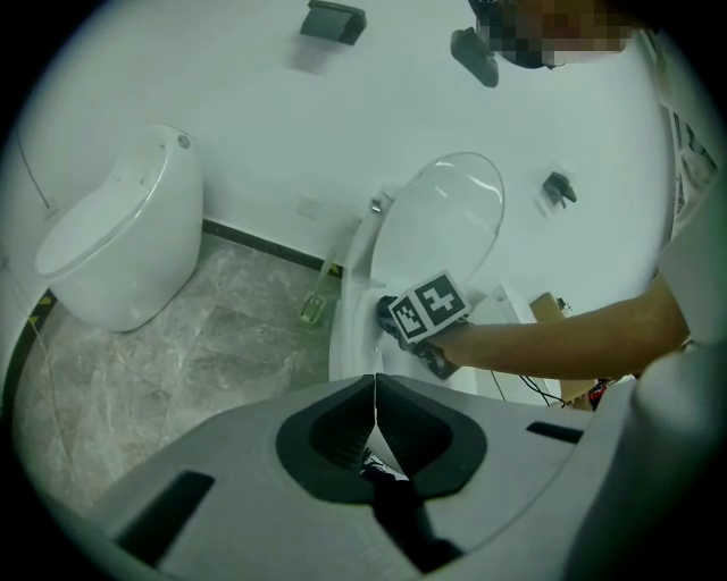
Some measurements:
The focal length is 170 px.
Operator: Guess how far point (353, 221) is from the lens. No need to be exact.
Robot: 76cm
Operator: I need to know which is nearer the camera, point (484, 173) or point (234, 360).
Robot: point (484, 173)
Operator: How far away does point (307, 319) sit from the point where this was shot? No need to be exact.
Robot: 70cm
